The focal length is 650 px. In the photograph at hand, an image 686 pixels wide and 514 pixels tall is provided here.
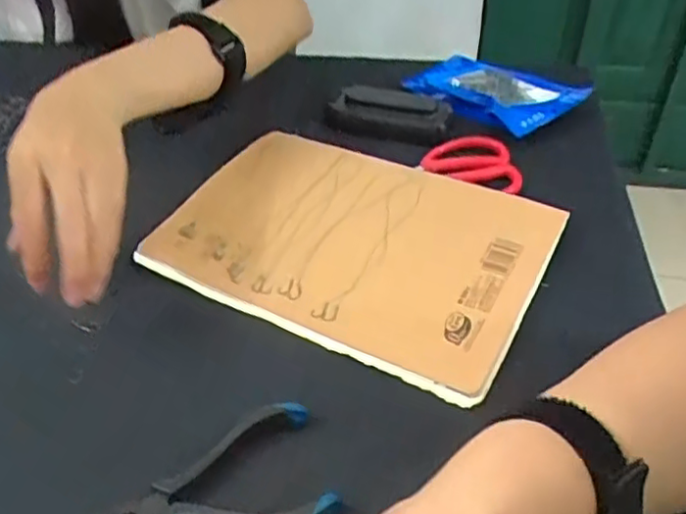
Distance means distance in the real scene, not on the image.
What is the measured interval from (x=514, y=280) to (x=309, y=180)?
0.177 m

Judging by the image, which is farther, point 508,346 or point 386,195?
point 386,195

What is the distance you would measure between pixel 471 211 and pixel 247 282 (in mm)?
171

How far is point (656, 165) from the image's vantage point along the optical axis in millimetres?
1786

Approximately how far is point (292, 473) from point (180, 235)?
209mm

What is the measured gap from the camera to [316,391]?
37.6cm

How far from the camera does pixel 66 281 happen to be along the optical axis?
0.381 metres

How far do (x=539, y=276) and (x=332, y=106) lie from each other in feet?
0.911

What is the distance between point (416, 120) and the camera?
1.934 feet

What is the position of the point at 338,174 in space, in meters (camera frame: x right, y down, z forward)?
(-0.004, -0.066, 0.516)

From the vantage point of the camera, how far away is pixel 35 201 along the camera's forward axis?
376mm

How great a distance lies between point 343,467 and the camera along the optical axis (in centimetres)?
34.1

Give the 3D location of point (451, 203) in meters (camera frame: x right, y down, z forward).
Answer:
(0.081, -0.040, 0.486)

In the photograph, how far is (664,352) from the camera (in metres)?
0.304

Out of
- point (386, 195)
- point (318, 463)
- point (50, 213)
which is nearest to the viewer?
point (318, 463)

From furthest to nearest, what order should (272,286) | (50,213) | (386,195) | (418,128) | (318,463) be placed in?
(418,128), (386,195), (272,286), (50,213), (318,463)

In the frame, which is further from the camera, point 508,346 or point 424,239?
point 424,239

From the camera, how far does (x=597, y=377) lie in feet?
0.975

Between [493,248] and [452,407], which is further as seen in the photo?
[493,248]

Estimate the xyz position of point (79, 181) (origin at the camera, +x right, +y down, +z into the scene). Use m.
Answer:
(-0.154, -0.044, 0.379)

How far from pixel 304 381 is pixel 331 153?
23.0 cm

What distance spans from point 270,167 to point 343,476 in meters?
0.269

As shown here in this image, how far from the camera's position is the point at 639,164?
179.3cm
